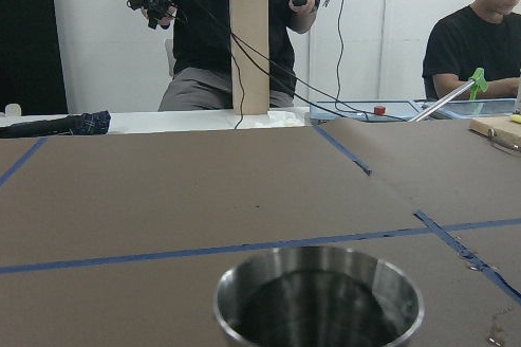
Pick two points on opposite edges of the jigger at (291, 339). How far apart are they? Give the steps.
Real size ≈ 3.8 cm
Endpoints: (227, 339), (409, 339)
Apparent size = 409 - 227 = 182 px
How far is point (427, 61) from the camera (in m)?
1.962
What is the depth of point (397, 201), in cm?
48.6
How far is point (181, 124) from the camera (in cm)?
125.2
